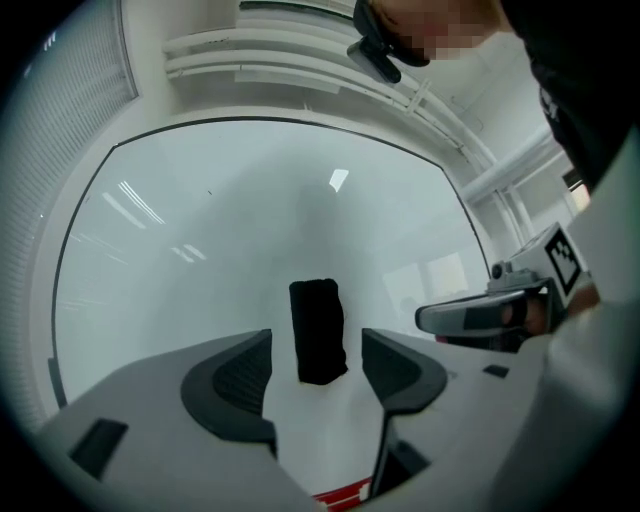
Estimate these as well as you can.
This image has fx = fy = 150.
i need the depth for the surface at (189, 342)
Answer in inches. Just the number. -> 5.1
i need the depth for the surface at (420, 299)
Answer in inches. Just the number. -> 9.2
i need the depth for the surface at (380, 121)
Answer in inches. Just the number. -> 49.7
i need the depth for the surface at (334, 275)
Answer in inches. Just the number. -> 8.1
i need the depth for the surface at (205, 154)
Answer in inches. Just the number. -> 8.6
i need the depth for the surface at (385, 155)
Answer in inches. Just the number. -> 14.7
